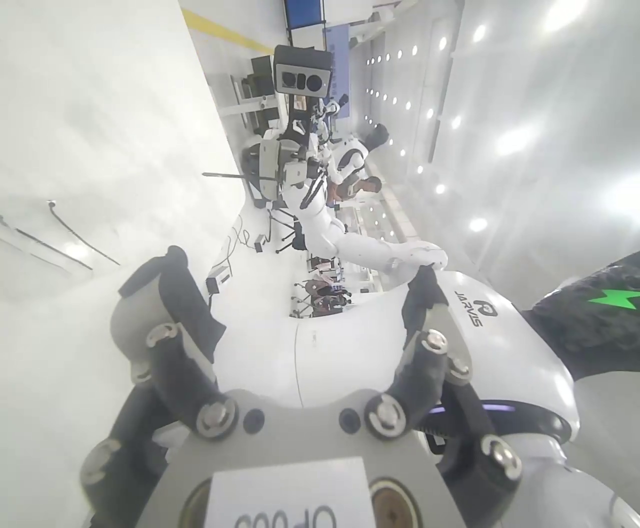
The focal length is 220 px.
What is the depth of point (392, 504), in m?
0.048
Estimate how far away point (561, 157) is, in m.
2.772
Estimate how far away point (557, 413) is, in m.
0.300
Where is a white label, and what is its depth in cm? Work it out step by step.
Position in the image: (327, 494)
Edge pixels: (210, 492), (369, 492)
Span in the image = 369 - 210 = 159 px
True span ≈ 3.4 cm
Depth = focal length * true span / span in the image = 220 * 3.4 / 159 = 4.7 cm
